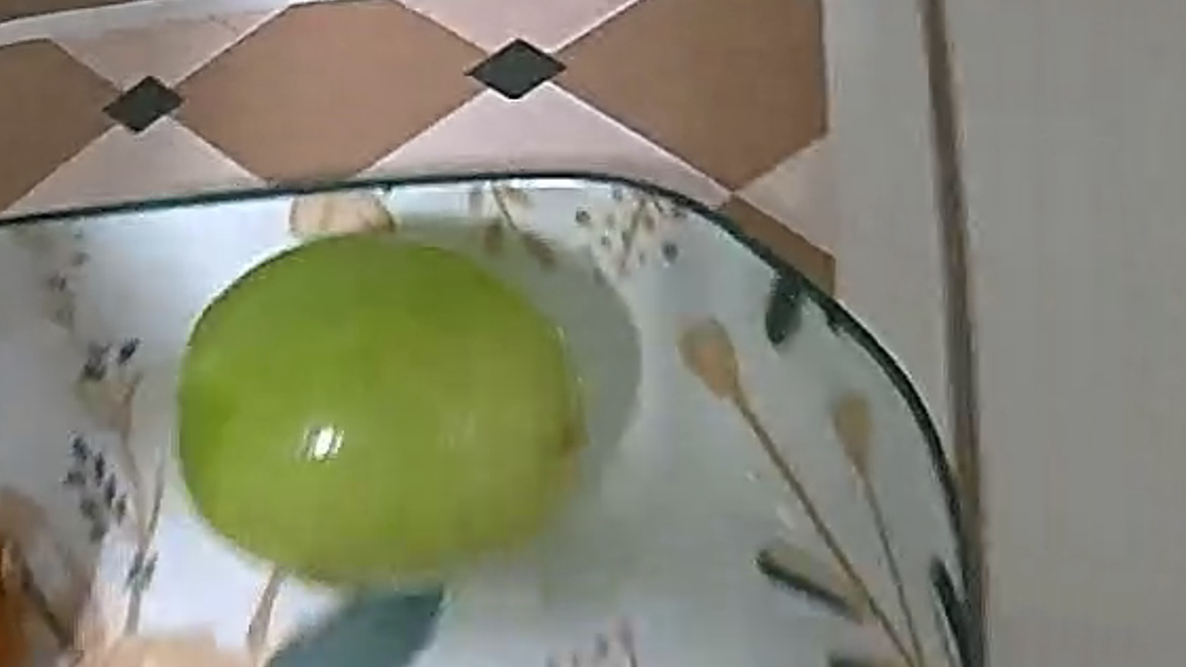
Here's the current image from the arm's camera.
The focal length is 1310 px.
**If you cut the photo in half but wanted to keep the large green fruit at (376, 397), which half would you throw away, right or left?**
right

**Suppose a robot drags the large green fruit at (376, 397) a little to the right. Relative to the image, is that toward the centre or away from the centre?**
toward the centre

